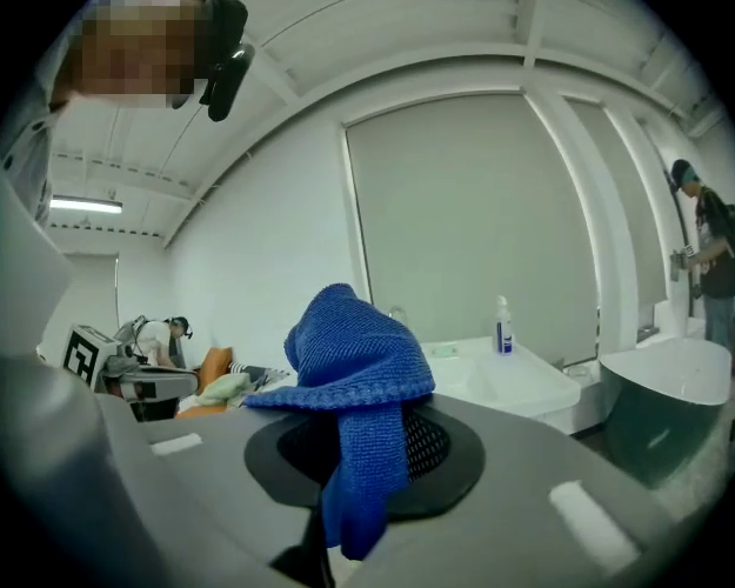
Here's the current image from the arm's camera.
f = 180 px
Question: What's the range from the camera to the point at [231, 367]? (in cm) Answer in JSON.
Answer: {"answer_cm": 135.8}

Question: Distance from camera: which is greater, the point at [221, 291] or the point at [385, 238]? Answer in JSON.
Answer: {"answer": "point at [221, 291]"}

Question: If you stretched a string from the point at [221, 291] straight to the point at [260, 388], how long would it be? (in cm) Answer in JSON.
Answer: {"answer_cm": 110.2}

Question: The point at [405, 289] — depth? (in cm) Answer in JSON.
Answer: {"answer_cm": 105.1}

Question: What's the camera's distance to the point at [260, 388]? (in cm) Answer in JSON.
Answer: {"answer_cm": 103.0}

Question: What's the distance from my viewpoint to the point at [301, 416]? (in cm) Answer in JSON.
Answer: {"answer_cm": 6.4}

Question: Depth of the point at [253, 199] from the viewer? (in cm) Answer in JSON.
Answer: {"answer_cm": 130.6}

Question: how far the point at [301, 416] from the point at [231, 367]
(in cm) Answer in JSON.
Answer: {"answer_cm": 191.0}

